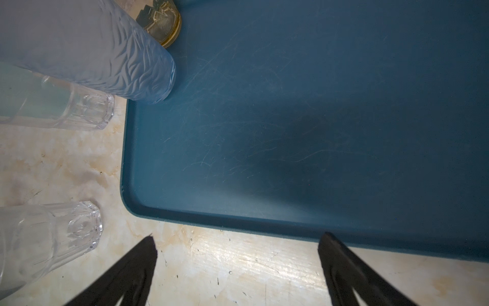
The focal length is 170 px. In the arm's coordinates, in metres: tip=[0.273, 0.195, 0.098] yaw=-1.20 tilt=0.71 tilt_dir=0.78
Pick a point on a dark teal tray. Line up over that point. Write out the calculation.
Dark teal tray: at (318, 125)
Going straight down, the gripper lands at: (262, 213)
Error right in the picture ≈ 0.057 m
Error up in the picture ≈ 0.078 m
Picture right, in the arm's axes = (cos(yaw), sin(yaw)) = (cos(-1.20), sin(-1.20)) = (0.362, -0.932)
Picture up, in the arm's axes = (-sin(yaw), cos(yaw)) = (0.932, 0.362)
Move = error right × picture right + error up × picture up = 0.057 × (0.362, -0.932) + 0.078 × (0.932, 0.362) = (0.093, -0.025) m
Target = tip + move = (0.273, 0.195) + (0.093, -0.025) = (0.366, 0.170) m
Length of the move = √(0.093² + (-0.025)²) = 0.096 m
Lined up before moving (within 0.02 m)? 0.096 ≥ 0.02, so no
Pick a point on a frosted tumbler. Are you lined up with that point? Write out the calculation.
Frosted tumbler: at (48, 234)
Going straight down, the gripper lands at: (262, 213)
Error right in the picture ≈ -0.222 m
Error up in the picture ≈ -0.023 m
Picture right, in the arm's axes = (cos(yaw), sin(yaw)) = (cos(-1.20), sin(-1.20)) = (0.362, -0.932)
Picture up, in the arm's axes = (-sin(yaw), cos(yaw)) = (0.932, 0.362)
Move = error right × picture right + error up × picture up = -0.222 × (0.362, -0.932) + (-0.023) × (0.932, 0.362) = (-0.102, 0.199) m
Target = tip + move = (0.273, 0.195) + (-0.102, 0.199) = (0.171, 0.394) m
Length of the move = √((-0.102)² + 0.199²) = 0.224 m
Lined up (within 0.02 m)? 0.224 ≥ 0.02, so no
